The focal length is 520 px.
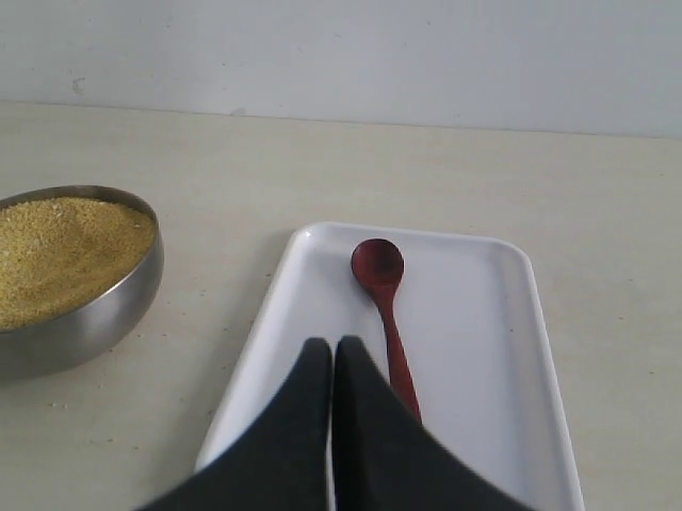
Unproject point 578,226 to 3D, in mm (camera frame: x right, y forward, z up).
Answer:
(219, 485, 6)

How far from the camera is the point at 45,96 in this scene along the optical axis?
2.298 ft

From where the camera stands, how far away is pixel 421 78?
0.628 m

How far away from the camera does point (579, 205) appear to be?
513 mm

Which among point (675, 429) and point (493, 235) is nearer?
point (675, 429)

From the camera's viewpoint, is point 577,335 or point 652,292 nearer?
point 577,335

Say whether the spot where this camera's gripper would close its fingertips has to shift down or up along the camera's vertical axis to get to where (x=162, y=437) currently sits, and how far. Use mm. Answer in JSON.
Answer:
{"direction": "down", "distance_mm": 86}

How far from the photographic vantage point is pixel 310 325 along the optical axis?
37.7 cm

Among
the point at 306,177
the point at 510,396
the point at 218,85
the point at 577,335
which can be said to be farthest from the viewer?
the point at 218,85

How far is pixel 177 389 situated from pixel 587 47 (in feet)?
1.774

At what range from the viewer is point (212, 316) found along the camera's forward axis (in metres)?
0.384

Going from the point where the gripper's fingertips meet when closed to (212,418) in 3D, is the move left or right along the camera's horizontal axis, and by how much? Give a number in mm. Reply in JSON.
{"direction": "left", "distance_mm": 75}

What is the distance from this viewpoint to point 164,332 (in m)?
0.371

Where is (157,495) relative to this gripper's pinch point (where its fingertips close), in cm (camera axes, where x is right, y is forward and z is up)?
(-9.4, 15.6, -10.5)

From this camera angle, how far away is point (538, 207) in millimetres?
511

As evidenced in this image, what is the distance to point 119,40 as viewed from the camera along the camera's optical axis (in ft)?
2.110

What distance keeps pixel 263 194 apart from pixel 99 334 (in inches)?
9.94

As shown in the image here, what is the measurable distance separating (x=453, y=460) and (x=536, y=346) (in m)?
0.313

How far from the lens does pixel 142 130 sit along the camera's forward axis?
0.644 m

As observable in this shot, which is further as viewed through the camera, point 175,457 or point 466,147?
point 466,147

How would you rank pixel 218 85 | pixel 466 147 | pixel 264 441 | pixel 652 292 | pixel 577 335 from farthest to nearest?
pixel 218 85, pixel 466 147, pixel 652 292, pixel 577 335, pixel 264 441

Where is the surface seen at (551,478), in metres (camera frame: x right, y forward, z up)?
(0.114, 0.286, -0.132)

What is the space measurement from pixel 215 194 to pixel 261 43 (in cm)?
21.5

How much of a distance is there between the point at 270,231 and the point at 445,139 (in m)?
0.270

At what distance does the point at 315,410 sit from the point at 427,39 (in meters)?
0.581

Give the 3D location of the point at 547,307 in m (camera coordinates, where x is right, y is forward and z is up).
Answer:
(0.156, 0.396, -0.056)

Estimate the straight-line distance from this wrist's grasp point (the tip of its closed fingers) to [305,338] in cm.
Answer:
25.1
